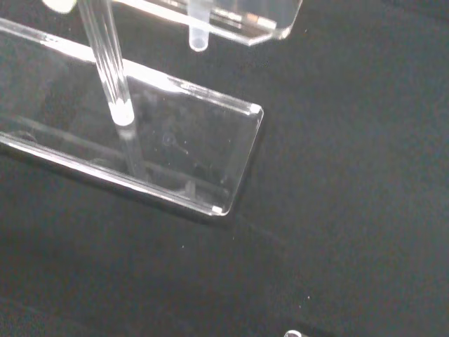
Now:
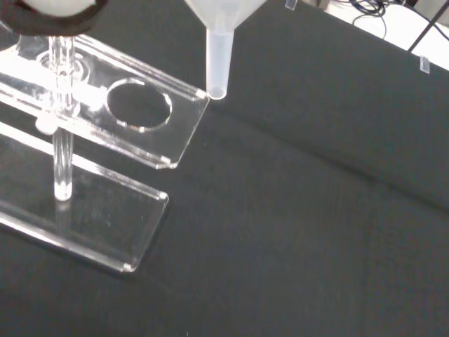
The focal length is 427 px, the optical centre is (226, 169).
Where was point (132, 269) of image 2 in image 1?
[224, 212]
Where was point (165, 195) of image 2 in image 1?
[258, 108]
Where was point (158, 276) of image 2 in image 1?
[259, 219]
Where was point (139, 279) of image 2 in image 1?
[235, 224]
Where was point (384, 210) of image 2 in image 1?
out of view
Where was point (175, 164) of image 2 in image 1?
[286, 32]
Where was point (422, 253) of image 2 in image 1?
out of view
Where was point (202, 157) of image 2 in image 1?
[304, 50]
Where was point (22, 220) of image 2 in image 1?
[76, 155]
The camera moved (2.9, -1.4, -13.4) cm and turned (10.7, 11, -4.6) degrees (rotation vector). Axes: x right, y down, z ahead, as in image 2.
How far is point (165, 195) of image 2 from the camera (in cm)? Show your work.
Match in image 1: (258, 108)
Lens distortion: small
Without the rotation = (258, 108) rotated by (-10.7, -11, 4.6) degrees = (177, 188)
Shift in x = 177 - 165 = 12 px
Pixels from centre = 177 - 226 = -49 px
Depth = (focal length * move right - pixels from centre * move ahead) / shift = (427 * 2.9 - (-49) * (-13.4)) / 12 = (1238.3 - 656.6) / 12 = 581.7 / 12 = 48.5 cm
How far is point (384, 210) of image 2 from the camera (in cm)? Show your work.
Match in image 1: out of view, so can't triangulate
Estimated depth ≈ 57.6 cm
